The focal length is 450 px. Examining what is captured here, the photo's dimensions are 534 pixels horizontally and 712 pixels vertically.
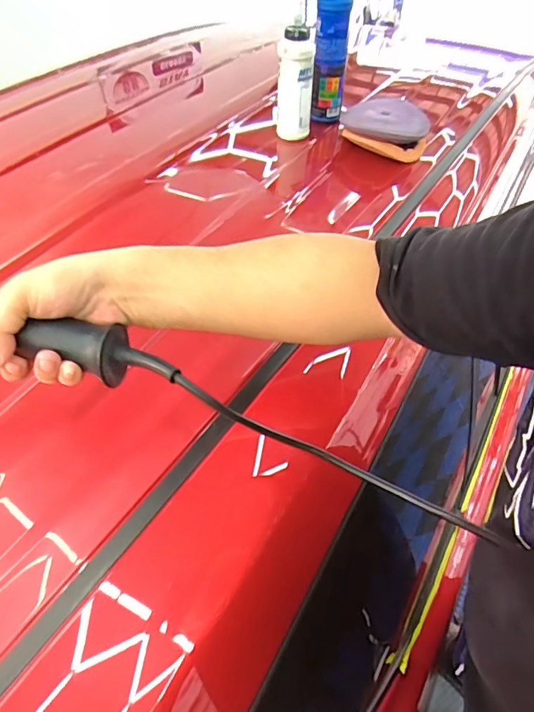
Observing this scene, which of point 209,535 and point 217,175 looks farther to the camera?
point 217,175

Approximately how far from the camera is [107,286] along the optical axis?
34.7 centimetres

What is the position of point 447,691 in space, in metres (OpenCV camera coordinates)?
(0.479, 0.889, 1.198)

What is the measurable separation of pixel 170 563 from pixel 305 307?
18.05 inches

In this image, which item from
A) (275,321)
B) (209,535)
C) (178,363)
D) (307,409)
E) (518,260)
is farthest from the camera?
(209,535)

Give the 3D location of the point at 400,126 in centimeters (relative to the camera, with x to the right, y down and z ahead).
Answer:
(23.3, -40.1, 78.9)

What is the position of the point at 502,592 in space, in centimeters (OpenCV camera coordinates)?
(18.4, 18.5, 35.5)

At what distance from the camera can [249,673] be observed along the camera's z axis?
2.032 feet

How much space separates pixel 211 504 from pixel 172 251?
0.433 metres

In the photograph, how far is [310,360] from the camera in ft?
1.793

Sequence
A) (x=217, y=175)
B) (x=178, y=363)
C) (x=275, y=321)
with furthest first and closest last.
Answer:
(x=217, y=175) → (x=178, y=363) → (x=275, y=321)

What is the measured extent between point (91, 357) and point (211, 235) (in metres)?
0.465

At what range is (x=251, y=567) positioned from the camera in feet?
2.220

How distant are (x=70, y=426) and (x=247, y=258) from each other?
0.809 ft

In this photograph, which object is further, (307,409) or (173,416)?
(307,409)

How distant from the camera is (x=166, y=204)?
2.414 feet

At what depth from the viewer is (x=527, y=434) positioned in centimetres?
31.3

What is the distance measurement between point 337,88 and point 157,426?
2.542 feet

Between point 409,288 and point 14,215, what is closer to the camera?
point 409,288

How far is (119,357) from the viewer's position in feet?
1.139

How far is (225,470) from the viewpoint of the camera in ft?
2.237

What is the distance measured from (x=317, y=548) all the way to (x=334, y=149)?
77.0cm

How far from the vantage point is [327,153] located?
94.3 cm
